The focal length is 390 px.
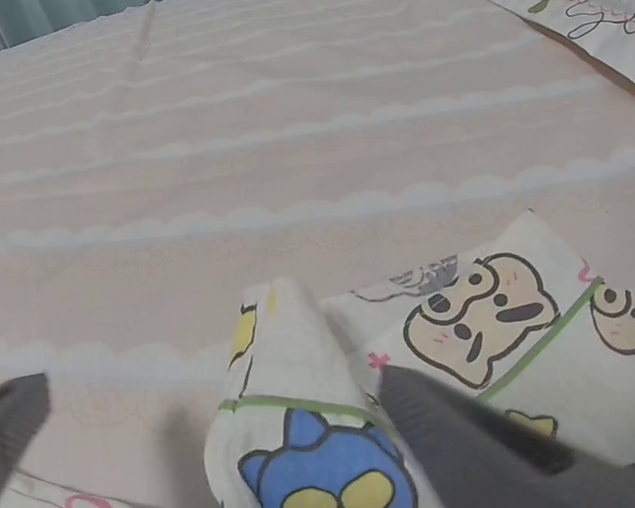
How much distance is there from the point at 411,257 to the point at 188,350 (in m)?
0.094

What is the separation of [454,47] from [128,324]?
310 millimetres

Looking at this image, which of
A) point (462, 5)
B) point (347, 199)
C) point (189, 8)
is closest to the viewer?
point (347, 199)

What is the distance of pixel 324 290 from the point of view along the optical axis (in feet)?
0.513

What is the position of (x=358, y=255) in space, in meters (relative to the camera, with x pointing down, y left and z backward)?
(0.001, -0.017, -0.167)

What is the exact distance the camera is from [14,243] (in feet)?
0.624

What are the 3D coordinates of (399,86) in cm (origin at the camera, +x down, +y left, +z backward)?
(-11.3, -6.1, -26.4)

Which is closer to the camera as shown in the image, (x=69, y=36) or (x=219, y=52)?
(x=219, y=52)

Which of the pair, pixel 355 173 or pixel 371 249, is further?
pixel 355 173

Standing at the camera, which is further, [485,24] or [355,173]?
[485,24]

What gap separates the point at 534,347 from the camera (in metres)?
0.121

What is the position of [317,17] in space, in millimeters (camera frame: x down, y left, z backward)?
(-269, -12, -410)

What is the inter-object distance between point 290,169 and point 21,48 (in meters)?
0.968

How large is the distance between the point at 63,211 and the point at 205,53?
0.867 feet

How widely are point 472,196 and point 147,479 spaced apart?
0.171m

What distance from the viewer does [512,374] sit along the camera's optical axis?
0.117m

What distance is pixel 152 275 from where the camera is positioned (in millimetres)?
168

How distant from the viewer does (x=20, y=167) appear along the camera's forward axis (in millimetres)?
256

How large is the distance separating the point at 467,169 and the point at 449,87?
9.2 centimetres

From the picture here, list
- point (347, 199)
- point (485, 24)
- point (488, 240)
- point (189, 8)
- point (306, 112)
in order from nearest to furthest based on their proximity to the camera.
1. point (488, 240)
2. point (347, 199)
3. point (306, 112)
4. point (485, 24)
5. point (189, 8)

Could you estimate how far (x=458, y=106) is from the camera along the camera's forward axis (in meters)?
0.237

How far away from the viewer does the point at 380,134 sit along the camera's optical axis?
226mm

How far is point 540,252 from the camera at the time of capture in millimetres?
154
